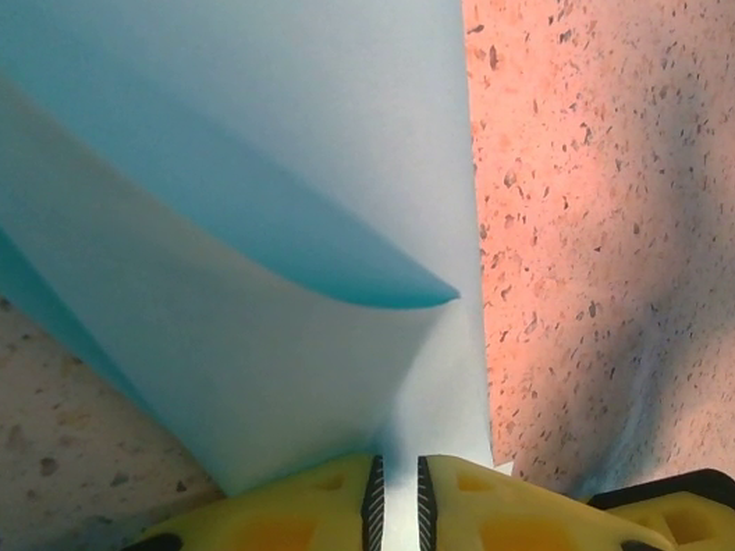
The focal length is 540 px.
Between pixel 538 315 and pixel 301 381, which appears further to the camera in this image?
pixel 538 315

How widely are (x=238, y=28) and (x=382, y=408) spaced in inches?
2.35

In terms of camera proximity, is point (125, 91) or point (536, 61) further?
point (536, 61)

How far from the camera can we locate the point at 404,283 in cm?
8.8

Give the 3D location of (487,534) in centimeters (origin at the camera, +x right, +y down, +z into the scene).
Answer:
(1.5, 3.2, 6.6)

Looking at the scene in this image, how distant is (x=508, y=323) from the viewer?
0.113m

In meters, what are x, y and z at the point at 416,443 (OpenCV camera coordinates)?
(0.009, 0.031, 0.099)

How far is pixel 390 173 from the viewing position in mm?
81

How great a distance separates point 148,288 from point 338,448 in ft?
0.133

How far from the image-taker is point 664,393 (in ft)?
0.611

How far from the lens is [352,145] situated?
7.6 centimetres

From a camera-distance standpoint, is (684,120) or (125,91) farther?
(684,120)

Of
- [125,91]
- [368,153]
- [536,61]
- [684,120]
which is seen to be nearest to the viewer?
[125,91]

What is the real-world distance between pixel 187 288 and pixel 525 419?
0.091 m

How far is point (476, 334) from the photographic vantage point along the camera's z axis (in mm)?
105

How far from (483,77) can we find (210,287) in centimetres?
5.8

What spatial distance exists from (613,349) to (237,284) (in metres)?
0.119

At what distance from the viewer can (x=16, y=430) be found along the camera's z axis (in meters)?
0.058

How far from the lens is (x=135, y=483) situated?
0.068m

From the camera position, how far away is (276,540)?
0.228 ft

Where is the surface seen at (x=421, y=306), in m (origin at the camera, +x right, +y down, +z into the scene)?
(0.009, 0.005, 0.091)

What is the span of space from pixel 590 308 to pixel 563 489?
54mm

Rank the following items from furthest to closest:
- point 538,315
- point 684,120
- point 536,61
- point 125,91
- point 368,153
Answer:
1. point 684,120
2. point 538,315
3. point 536,61
4. point 368,153
5. point 125,91
